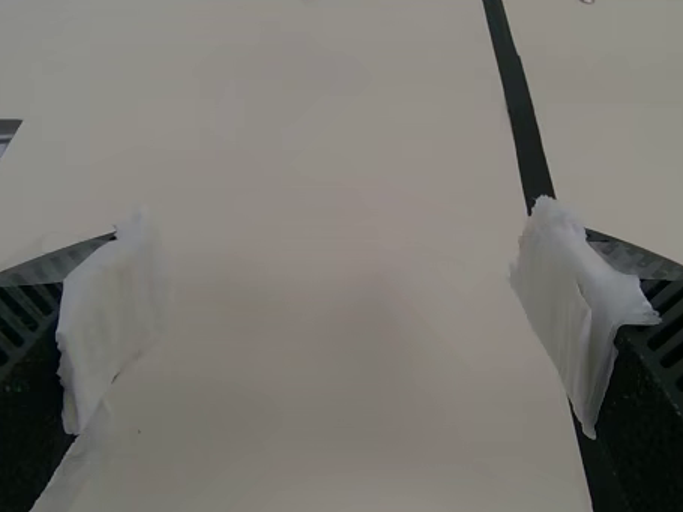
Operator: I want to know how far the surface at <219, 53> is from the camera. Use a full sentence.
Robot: From the viewpoint of this photo, the surface at <219, 53> is 470 mm away.
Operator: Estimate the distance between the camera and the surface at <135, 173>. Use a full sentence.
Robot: The z-distance from the camera to the surface at <135, 173> is 391 mm.
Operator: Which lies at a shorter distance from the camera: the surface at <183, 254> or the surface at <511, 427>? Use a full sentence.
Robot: For the surface at <183, 254> versus the surface at <511, 427>, closer to the camera is the surface at <511, 427>.
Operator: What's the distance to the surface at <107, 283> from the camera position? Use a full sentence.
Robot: The camera sees the surface at <107, 283> at a depth of 98 mm.
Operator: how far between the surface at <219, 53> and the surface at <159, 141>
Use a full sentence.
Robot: The segment joining the surface at <219, 53> and the surface at <159, 141> has a length of 107 mm.
